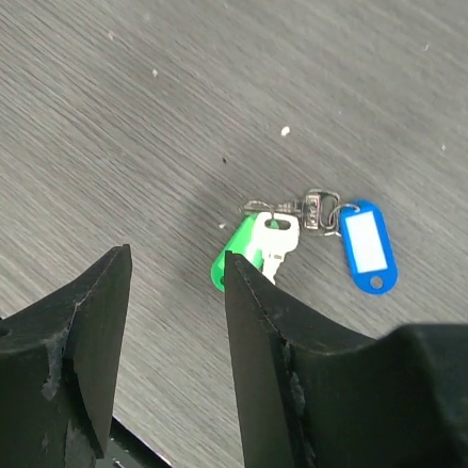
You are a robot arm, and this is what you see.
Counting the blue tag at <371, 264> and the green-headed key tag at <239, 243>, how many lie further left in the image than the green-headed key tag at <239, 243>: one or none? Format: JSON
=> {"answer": "none"}
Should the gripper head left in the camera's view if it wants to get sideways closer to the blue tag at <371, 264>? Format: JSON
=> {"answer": "no"}
